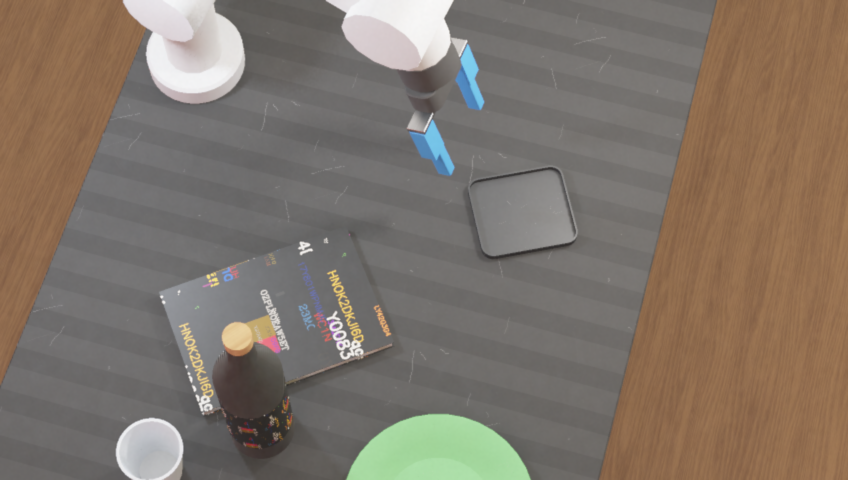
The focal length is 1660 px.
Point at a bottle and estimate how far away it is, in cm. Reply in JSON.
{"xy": [253, 394], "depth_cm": 175.5}
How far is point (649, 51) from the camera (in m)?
2.163
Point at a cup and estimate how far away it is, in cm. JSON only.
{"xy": [151, 451], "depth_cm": 193.3}
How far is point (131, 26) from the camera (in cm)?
300.9
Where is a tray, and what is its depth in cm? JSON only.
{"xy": [522, 212], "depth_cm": 206.5}
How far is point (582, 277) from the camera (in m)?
2.032
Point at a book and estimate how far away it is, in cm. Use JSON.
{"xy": [282, 311], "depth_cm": 199.8}
